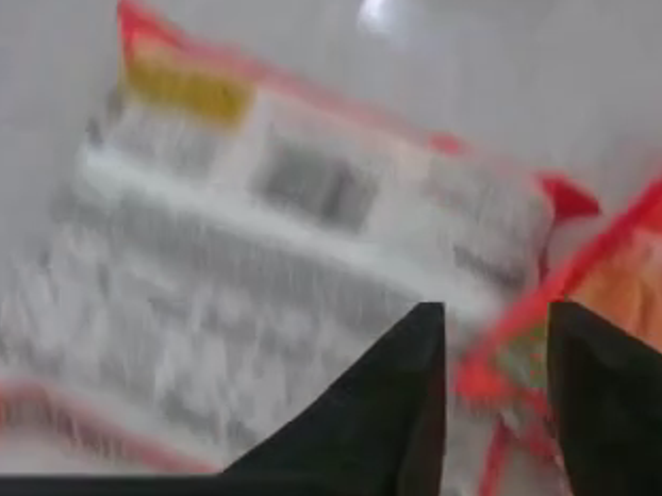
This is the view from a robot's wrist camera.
1. Looking at this photo, is the spot at (480, 103) or the spot at (286, 431) farther from where the picture was taken?
spot at (480, 103)
2. Given the spot at (580, 433) and the spot at (154, 339), return the one farther from the camera.
spot at (154, 339)
3. the depth at the spot at (201, 269)? Give it in cm. Digits only.
17
4. From this vantage point, how far off is the spot at (577, 460)? Give it in cm. Digits only.
9
5. Can you estimate how far the spot at (201, 269) is from the spot at (154, 339)? Give it in cm. Digits only.
2
6. camera to the spot at (492, 186) distance pls
Give it in cm. Digits only.
18
7. Tell me the distance between the spot at (492, 186) and the spot at (577, 460). Give it in cm. Digits only.
10
8. Any idea how far the spot at (480, 103) is from the spot at (580, 433)? Give it in cm. Digits only.
15
